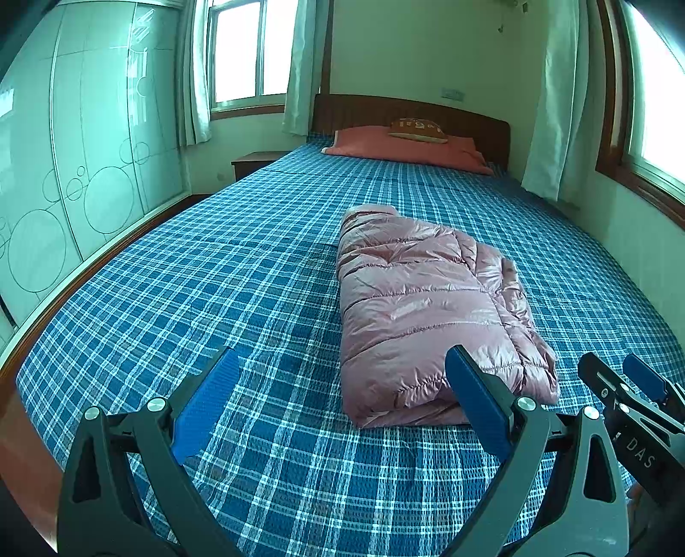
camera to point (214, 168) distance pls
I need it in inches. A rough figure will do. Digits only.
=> 81
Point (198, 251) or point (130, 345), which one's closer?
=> point (130, 345)
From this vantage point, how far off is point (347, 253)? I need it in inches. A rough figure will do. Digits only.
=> 15
